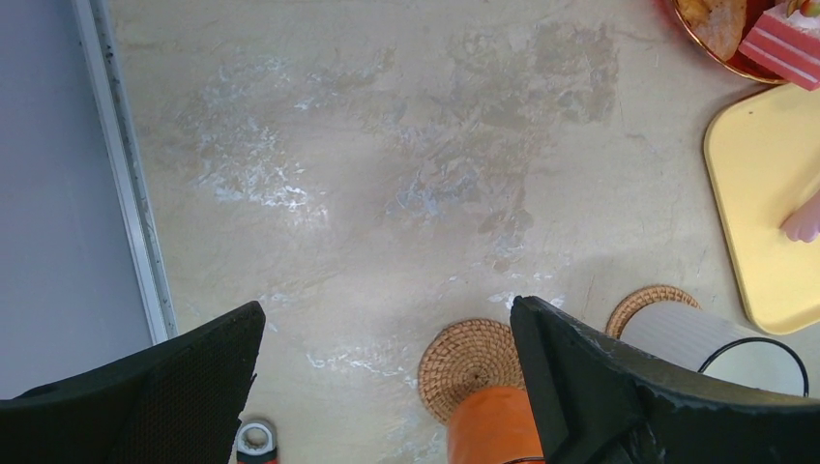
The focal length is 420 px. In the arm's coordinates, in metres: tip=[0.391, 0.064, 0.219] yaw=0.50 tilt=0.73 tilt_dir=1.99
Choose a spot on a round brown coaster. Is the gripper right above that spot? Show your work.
Round brown coaster: pixel (468, 364)
Where the gripper would land: (387, 241)
Gap right in the picture ≈ 0.072 m
Gap up in the picture ≈ -0.111 m
Picture right, in the arm's axes = (cos(yaw), sin(yaw)) = (cos(0.50), sin(0.50)) = (0.878, 0.479)
Picture up, in the arm's axes = (-sin(yaw), cos(yaw)) = (-0.479, 0.878)
Move = gap right × picture right + gap up × picture up = 0.072 × (0.878, 0.479) + (-0.111) × (-0.479, 0.878) = (0.116, -0.063) m
Target = tip + move = (0.391, 0.064) + (0.116, -0.063) = (0.507, 0.001) m
Distance to move = √(0.116² + (-0.063)²) = 0.132 m
Lined up (within 0.02 m)? 0.132 ≥ 0.02, so no
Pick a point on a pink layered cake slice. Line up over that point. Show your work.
Pink layered cake slice: pixel (781, 43)
Where the gripper would land: (387, 241)
Gap right in the picture ≈ 0.302 m
Gap up in the picture ≈ 0.157 m
Picture right, in the arm's axes = (cos(yaw), sin(yaw)) = (cos(0.50), sin(0.50)) = (0.878, 0.479)
Picture up, in the arm's axes = (-sin(yaw), cos(yaw)) = (-0.479, 0.878)
Move = gap right × picture right + gap up × picture up = 0.302 × (0.878, 0.479) + 0.157 × (-0.479, 0.878) = (0.190, 0.283) m
Target = tip + move = (0.391, 0.064) + (0.190, 0.283) = (0.581, 0.347) m
Distance to move = √(0.190² + 0.283²) = 0.341 m
Lined up to begin with (within 0.02 m)? 0.341 ≥ 0.02, so no
